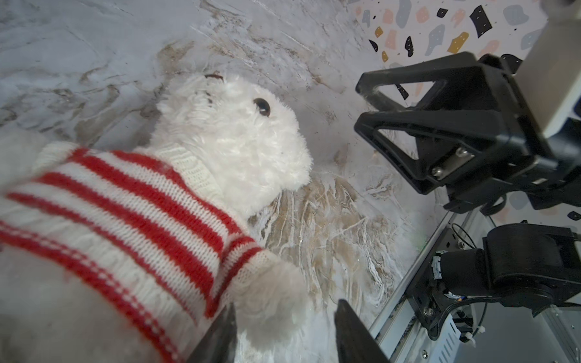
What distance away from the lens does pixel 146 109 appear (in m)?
0.219

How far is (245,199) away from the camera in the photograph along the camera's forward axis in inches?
6.07

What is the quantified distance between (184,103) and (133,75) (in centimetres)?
14.4

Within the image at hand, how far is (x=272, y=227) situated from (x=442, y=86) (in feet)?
0.630

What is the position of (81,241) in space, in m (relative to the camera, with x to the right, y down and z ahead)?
(-0.082, 0.022, 0.083)

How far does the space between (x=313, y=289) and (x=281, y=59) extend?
320 mm

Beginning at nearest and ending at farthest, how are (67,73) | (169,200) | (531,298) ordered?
(169,200)
(67,73)
(531,298)

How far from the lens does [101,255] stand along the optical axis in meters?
0.084

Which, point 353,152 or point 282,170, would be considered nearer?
point 282,170

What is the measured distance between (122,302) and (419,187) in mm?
196

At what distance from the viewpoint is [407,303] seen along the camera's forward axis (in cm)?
31.1

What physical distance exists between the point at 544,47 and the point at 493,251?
24.4 centimetres

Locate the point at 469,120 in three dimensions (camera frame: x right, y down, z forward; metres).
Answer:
(0.106, -0.033, 0.134)

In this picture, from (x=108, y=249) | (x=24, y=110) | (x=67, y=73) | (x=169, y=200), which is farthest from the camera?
(x=67, y=73)

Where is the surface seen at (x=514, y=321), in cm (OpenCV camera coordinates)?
(45.9, 26.7, 44.7)

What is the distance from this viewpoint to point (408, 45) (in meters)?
0.586

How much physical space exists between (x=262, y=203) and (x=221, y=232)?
0.050 meters

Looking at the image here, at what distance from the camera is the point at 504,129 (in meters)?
0.129

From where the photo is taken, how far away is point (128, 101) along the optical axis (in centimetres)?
21.3

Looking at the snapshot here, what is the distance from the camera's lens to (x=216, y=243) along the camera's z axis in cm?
11.7

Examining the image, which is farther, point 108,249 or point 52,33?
point 52,33

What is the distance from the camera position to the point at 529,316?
1.597ft
